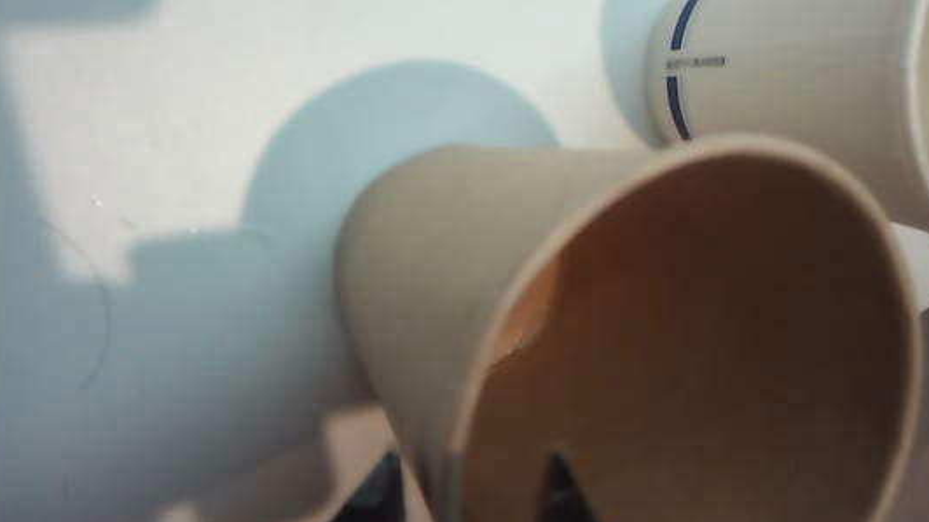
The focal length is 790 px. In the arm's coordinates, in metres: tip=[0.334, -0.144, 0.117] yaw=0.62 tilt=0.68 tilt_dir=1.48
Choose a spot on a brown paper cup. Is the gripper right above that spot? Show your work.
Brown paper cup: pixel (627, 350)
Going straight down, the gripper lands at: (318, 335)
Offset right in the image ~ 0.054 m
Offset up in the image ~ 0.000 m
Image right, in the arm's axes = (cos(yaw), sin(yaw)) = (cos(0.62), sin(0.62)) = (0.814, 0.581)
Image up, in the arm's axes = (-sin(yaw), cos(yaw)) = (-0.581, 0.814)
Move = offset right * image right + offset up * image up = 0.054 * (0.814, 0.581) + 0.000 * (-0.581, 0.814) = (0.044, 0.031) m
Goal = tip + move = (0.334, -0.144) + (0.044, 0.031) = (0.378, -0.113) m
Length of the move = sqrt(0.044**2 + 0.031**2) = 0.054 m
Lined up (within 0.02 m)? 0.054 >= 0.02, so no
